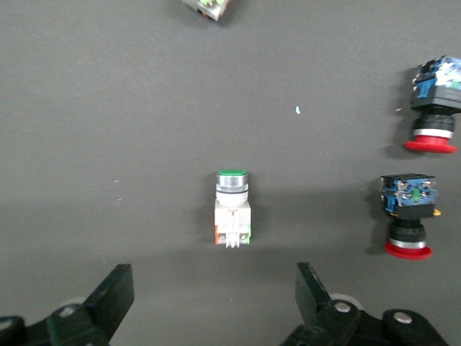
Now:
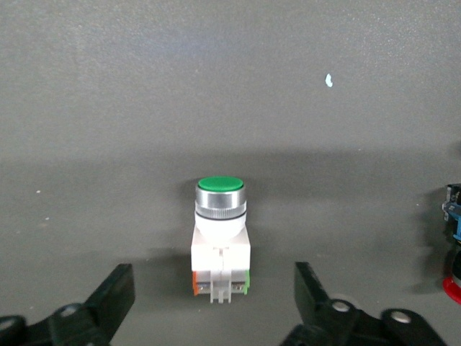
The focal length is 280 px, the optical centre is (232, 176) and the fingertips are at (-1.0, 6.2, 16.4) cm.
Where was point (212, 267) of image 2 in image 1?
[227, 223]
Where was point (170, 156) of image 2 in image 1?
[199, 157]
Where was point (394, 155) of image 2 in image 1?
[343, 156]
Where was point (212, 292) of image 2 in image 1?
[227, 241]
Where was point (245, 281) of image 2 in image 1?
[248, 232]
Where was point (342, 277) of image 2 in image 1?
[315, 242]
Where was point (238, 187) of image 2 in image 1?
[243, 174]
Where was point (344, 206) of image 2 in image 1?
[313, 191]
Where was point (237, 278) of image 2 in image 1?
[243, 231]
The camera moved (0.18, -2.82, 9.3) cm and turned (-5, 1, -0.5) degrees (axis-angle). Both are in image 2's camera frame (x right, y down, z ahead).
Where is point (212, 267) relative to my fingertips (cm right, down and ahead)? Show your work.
Same point in image 1: (227, 223)
Lens distortion: small
Corrected for the turn = (227, 223) rotated by (5, -1, 0.5) degrees = (222, 198)
Shift in y = 198 - 267 = -69 px
Pixels from centre = 198 - 176 = 22 px
Depth = (focal length × move down - pixels from centre × move ahead) / shift = (280 × (-2.82) - 22 × 9.3) / (-69) = (-789.6 - 204.6) / (-69) = -994.2 / (-69) = 14.4 cm
Right of the camera = (x - centre x) × depth / focal length = (212 - 232) × 14.4 / 280 = -1.0 cm
Down from the camera = (y - centre y) × depth / focal length = (267 - 176) × 14.4 / 280 = 4.7 cm
Offset = (right, down, depth) - fingertips = (-1.0, 4.7, 14.4) - (-1.0, 6.2, 16.4) = (0.0, -1.5, -2.0) cm
Is that point where the fingertips would close? maybe
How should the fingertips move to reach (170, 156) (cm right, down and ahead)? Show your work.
Same point in image 1: (199, 157)
Lens distortion: small
Corrected for the turn = (199, 157) rotated by (5, -1, 0.5) degrees = (194, 132)
Shift in x = 194 - 170 = 24 px
Pixels from centre = 194 - 232 = -38 px
Depth = (focal length × move right - pixels from centre × move ahead) / shift = (280 × 0.18 - (-38) × 9.3) / 24 = (50.4 - (-353.4)) / 24 = 403.8 / 24 = 16.8 cm
Right of the camera = (x - centre x) × depth / focal length = (170 - 232) × 16.8 / 280 = -3.7 cm
Down from the camera = (y - centre y) × depth / focal length = (156 - 176) × 16.8 / 280 = -1.2 cm
Offset = (right, down, depth) - fingertips = (-3.7, -1.2, 16.8) - (-1.0, 6.2, 16.4) = (-2.7, -7.4, 0.4) cm
Is that point where the fingertips would close? no
